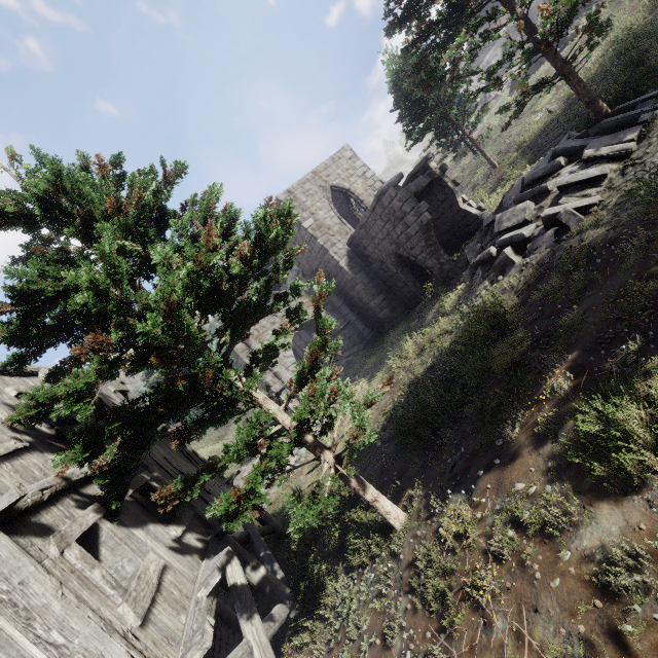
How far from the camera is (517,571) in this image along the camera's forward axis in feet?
13.1

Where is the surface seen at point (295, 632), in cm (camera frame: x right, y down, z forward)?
(-79, 714, 773)

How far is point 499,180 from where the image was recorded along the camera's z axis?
1848cm

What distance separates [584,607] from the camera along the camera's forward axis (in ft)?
10.5

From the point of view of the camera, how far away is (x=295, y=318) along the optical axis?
8.40 m

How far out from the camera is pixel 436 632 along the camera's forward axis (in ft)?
14.7

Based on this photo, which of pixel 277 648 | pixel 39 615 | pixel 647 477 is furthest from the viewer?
pixel 277 648

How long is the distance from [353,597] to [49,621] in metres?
5.59

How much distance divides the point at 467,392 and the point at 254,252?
577cm

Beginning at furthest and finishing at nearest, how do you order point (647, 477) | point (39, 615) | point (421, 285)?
point (421, 285)
point (647, 477)
point (39, 615)

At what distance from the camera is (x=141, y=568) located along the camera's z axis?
4621 millimetres

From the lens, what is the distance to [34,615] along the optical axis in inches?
125

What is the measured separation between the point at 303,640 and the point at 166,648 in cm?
448

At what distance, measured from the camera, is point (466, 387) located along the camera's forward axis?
8.27 metres

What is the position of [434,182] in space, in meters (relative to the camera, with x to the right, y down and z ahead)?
(5.01, -6.96, 15.64)

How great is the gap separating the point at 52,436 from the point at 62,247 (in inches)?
135

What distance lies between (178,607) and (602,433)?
6.05 meters

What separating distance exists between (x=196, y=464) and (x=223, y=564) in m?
6.08

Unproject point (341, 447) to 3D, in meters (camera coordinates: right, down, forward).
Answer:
(0.49, 4.57, 12.65)

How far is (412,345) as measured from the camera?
1304 centimetres

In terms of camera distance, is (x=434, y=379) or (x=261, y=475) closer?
(x=261, y=475)

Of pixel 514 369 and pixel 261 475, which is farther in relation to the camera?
pixel 514 369

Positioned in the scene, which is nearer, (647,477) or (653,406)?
(647,477)
